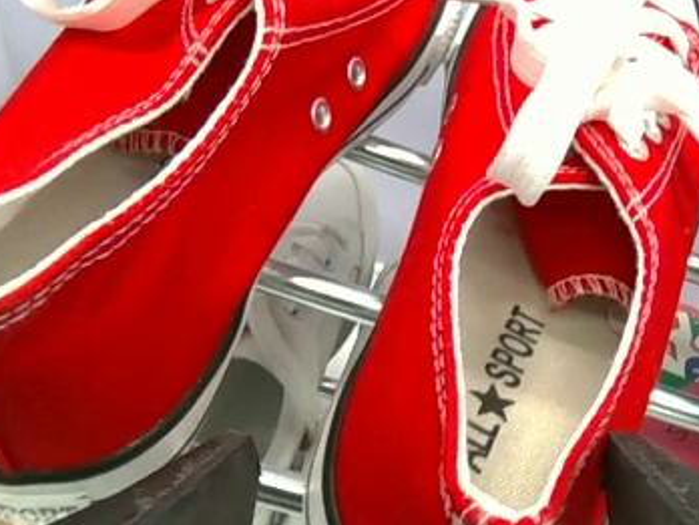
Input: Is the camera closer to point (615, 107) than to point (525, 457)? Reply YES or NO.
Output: NO
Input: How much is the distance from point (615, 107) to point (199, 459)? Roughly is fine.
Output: About 117 mm apart.
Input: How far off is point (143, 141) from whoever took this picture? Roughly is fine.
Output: Somewhere near 170 mm.
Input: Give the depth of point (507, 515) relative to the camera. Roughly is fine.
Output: Looks like 128 mm.
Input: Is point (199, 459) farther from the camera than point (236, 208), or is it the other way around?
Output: Point (236, 208) is further away.
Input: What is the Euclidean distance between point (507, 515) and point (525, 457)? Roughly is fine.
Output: Approximately 19 mm.
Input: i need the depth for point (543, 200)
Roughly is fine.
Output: 173 mm from the camera.
